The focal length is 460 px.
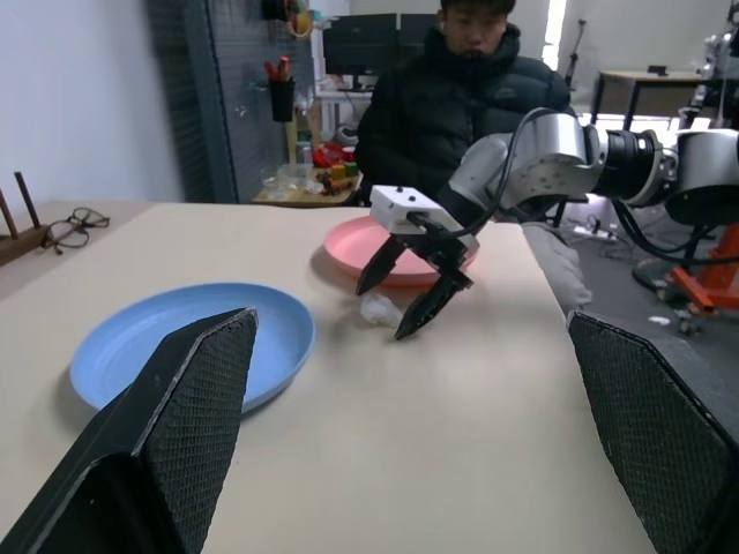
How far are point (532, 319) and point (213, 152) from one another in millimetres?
976

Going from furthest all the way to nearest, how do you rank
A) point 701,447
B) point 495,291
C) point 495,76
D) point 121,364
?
point 495,76, point 495,291, point 121,364, point 701,447

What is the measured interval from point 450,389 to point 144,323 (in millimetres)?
276

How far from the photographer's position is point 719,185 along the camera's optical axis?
0.354 meters

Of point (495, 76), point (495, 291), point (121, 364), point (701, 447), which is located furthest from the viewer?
point (495, 76)

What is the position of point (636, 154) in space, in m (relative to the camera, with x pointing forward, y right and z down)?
(0.378, 0.224, -0.107)

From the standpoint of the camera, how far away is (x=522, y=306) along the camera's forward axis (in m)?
0.465

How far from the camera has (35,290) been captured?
0.495 m

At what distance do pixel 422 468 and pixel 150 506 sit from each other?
0.819 ft

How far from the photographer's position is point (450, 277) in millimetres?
392

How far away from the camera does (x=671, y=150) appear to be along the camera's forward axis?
0.374m

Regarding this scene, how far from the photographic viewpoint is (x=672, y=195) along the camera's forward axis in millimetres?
378

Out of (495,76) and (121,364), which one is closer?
(121,364)

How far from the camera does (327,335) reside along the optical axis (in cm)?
41.5

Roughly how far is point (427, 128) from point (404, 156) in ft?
0.302

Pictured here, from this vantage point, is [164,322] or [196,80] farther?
[196,80]

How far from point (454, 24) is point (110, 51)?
2.320 feet

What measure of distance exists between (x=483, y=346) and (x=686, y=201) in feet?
0.686

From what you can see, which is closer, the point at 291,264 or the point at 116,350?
the point at 116,350

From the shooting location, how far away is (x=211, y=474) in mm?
77

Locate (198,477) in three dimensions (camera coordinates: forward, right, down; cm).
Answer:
(7.1, -2.7, 3.1)

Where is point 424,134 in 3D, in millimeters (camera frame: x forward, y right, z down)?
(1048, 124, -338)

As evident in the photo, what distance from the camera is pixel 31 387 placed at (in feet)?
1.138
